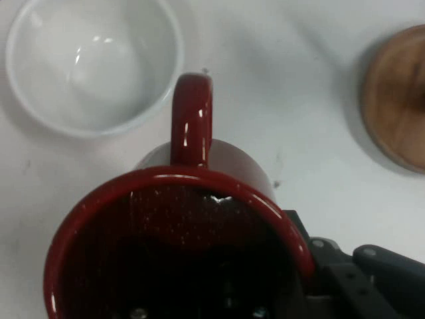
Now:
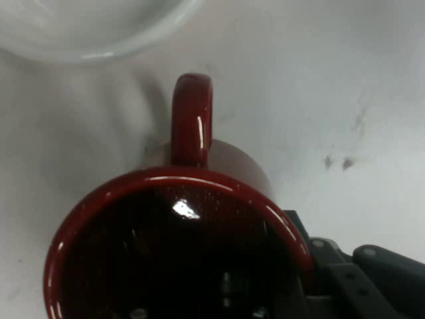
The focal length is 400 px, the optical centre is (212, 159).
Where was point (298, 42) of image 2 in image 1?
[233, 116]
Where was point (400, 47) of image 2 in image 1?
[294, 113]
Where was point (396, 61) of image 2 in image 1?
[293, 121]
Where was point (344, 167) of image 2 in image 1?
[275, 187]
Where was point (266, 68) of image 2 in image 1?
[216, 133]
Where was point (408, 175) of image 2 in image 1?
[315, 188]
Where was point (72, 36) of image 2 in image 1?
[95, 127]
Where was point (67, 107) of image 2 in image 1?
[92, 171]
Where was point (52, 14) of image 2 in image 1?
[82, 116]
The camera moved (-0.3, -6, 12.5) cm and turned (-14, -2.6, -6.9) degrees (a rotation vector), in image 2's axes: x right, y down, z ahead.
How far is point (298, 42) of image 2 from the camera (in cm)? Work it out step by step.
Same point in image 1: (233, 116)
Lens distortion: small
Without the rotation = (233, 116) rotated by (14, 2.6, 6.9) degrees = (265, 16)
Shift in x = 265 - 298 = -33 px
Pixels from centre = 265 - 212 = 53 px
Depth = (focal length × move right - pixels from centre × move ahead) / shift = (400 × (-0.3) - 53 × 12.5) / (-33) = (-120 - 662.5) / (-33) = -782.5 / (-33) = 23.7 cm
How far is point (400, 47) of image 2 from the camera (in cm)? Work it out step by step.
Same point in image 1: (294, 113)
Lens distortion: small
Without the rotation = (294, 113) rotated by (14, 2.6, 6.9) degrees = (330, 20)
Shift in x = 330 - 400 = -70 px
Pixels from centre = 330 - 212 = 118 px
Depth = (focal length × move right - pixels from centre × move ahead) / shift = (400 × (-0.3) - 118 × 12.5) / (-70) = (-120 - 1475) / (-70) = -1595 / (-70) = 22.8 cm
